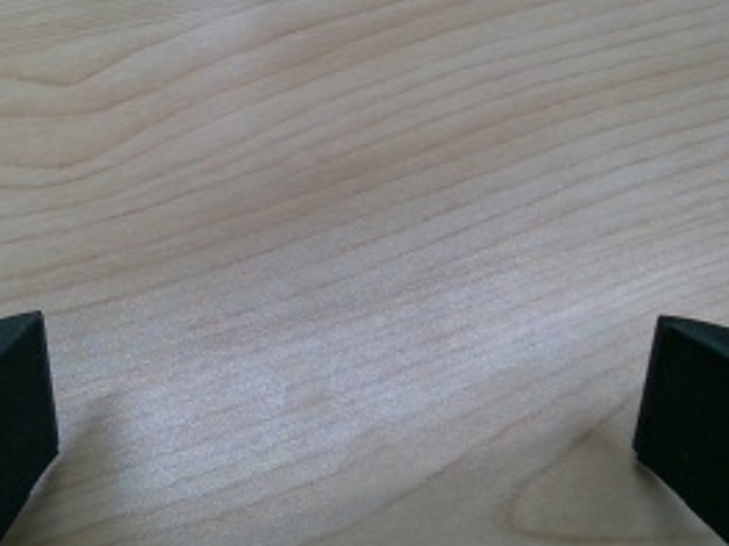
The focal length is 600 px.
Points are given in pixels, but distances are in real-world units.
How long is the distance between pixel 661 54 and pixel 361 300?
0.097m

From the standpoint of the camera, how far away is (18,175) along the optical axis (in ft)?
0.395

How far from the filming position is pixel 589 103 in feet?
0.465

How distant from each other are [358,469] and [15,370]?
5.4cm

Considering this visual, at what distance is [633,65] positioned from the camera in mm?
149

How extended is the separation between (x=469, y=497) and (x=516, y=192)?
6.2 centimetres

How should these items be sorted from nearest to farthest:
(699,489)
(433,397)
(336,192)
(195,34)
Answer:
(699,489) → (433,397) → (336,192) → (195,34)

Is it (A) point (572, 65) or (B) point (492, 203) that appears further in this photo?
(A) point (572, 65)

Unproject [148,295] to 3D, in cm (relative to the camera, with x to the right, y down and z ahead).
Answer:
(-4.1, 0.4, 10.9)

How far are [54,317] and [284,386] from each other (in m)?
0.045

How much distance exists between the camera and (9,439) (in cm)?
6.9

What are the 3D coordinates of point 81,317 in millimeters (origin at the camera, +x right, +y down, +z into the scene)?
(-52, 8, 106)

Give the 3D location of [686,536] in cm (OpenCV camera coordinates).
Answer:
(4.9, 4.0, 9.6)

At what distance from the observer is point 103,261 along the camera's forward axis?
11.2 centimetres

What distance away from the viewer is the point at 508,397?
0.345 feet

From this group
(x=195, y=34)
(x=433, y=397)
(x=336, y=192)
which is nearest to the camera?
(x=433, y=397)

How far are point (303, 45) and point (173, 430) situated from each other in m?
0.096

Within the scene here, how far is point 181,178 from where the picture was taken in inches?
4.86

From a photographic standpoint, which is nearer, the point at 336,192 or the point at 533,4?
the point at 336,192

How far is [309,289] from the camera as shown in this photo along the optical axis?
11.3cm

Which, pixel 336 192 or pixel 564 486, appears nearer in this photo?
pixel 564 486

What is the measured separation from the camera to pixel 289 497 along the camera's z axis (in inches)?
3.68

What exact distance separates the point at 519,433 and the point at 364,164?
0.061 meters
